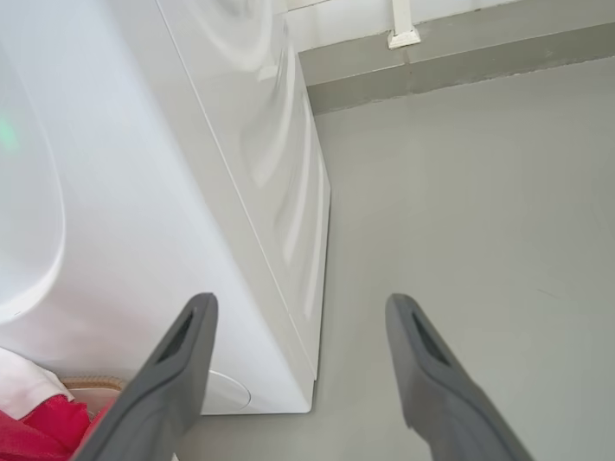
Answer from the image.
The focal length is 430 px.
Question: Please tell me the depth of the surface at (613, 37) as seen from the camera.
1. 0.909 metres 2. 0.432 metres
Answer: 1. 0.909 metres

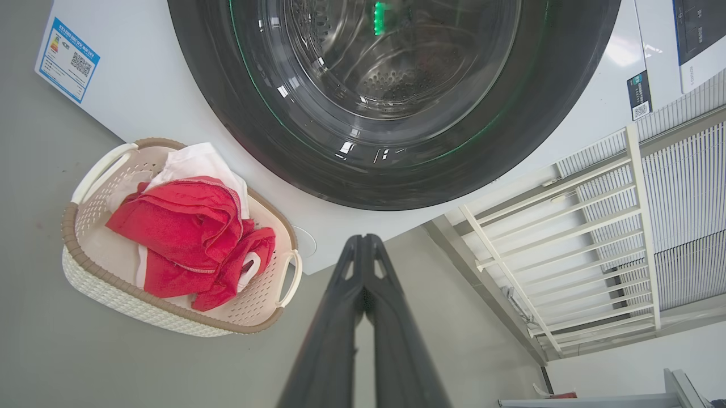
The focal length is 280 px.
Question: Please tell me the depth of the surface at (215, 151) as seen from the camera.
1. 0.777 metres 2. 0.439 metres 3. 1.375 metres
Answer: 2. 0.439 metres

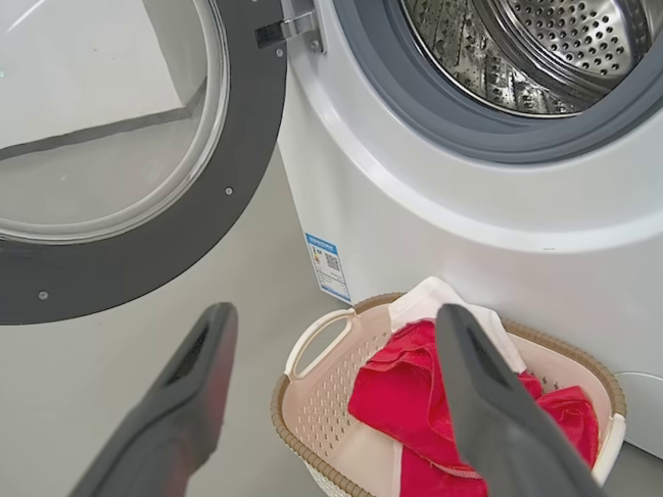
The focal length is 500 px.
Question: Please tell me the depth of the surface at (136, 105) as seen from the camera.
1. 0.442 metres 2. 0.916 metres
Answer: 1. 0.442 metres

